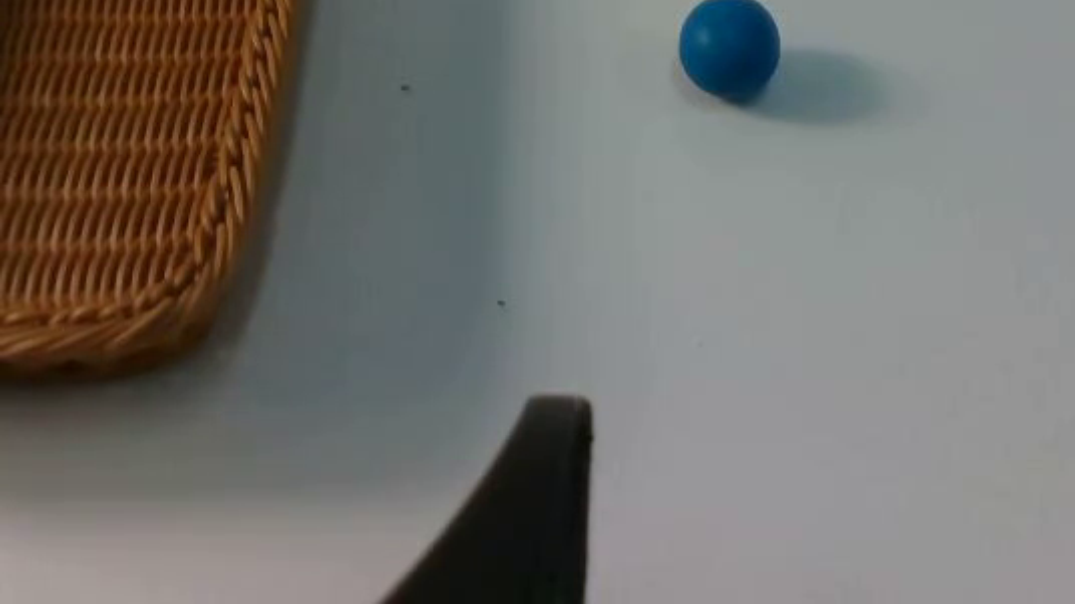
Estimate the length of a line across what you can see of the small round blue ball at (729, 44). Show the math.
True size: about 4.4 cm
Endpoints: (682, 21), (777, 69)
Size in pixels = sqrt((777 - 682)^2 + (69 - 21)^2) = 106 px
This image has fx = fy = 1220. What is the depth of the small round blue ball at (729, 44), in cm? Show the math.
Depth = focal length * true size / size in pixels = 1220 * 4.4 / 106 = 50.6 cm
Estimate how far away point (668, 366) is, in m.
0.438
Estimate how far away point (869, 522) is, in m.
0.400
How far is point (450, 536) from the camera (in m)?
0.089
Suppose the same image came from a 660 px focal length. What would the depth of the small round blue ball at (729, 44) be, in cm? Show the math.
Depth = focal length * true size / size in pixels = 660 * 4.4 / 106 = 27.4 cm
